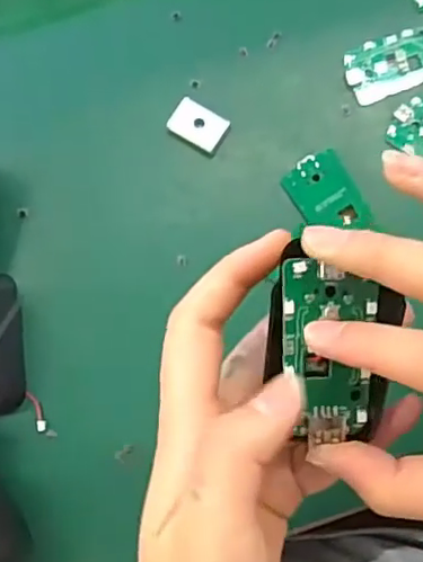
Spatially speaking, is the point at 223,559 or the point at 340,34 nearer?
the point at 223,559

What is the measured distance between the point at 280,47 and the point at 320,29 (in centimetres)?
2.5

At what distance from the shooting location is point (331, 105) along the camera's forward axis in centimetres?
36.4

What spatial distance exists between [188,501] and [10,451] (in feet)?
0.539

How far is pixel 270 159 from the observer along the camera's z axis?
0.361m

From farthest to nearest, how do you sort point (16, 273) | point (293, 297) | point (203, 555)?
point (16, 273) > point (293, 297) > point (203, 555)

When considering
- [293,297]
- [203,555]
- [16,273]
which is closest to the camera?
[203,555]

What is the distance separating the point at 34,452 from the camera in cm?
33.8

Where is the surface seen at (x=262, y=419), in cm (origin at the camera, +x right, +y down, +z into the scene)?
(1.5, 4.2, 20.0)

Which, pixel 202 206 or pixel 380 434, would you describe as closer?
pixel 380 434

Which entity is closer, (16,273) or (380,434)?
(380,434)

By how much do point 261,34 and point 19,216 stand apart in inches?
6.44

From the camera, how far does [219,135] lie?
0.358 m

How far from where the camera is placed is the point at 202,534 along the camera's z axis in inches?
7.51

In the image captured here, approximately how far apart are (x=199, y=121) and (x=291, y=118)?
50 millimetres

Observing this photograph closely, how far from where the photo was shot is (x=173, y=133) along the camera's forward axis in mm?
360

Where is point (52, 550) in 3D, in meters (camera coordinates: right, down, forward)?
(-0.079, 0.135, 0.335)

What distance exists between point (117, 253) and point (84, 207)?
0.030 meters

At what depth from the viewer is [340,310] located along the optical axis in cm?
22.2

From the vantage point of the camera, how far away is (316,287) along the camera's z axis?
219 mm

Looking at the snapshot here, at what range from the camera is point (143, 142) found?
1.195 feet

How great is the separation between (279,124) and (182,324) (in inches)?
6.98

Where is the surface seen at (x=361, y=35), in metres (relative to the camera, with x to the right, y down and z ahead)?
(0.082, -0.134, 0.370)
